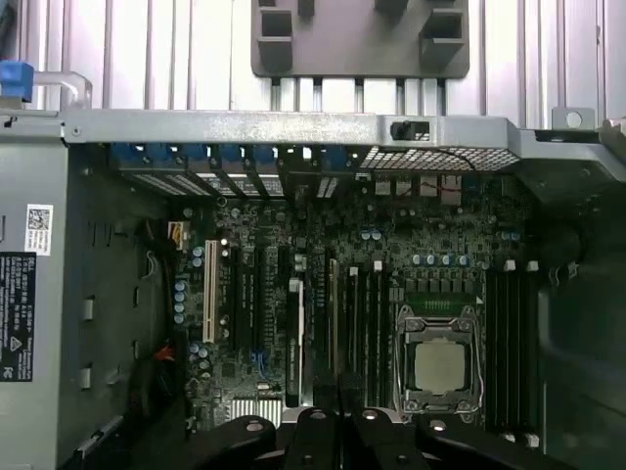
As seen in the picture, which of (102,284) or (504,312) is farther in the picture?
(504,312)

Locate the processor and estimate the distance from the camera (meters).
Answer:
[440, 365], 0.332 meters

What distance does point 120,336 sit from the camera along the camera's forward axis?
25.6cm

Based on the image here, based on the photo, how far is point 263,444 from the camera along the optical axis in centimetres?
10.4

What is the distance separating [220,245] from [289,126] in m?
0.168

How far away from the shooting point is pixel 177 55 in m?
0.367

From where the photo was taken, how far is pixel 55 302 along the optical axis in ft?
0.631

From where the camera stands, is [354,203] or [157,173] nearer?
[157,173]

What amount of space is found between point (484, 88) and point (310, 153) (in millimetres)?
237

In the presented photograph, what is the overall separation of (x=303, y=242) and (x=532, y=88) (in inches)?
10.62

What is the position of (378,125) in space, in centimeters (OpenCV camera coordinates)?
(3.4, -5.8, 19.5)

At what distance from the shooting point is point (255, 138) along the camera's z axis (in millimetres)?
193

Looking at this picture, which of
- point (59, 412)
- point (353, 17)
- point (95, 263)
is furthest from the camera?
point (353, 17)

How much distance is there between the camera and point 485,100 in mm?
372

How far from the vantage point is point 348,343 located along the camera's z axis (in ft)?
1.108

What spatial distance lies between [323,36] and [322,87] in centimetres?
4.7

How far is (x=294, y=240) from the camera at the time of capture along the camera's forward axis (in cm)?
34.2

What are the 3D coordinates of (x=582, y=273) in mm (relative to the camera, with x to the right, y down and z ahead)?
(207, 25, 293)
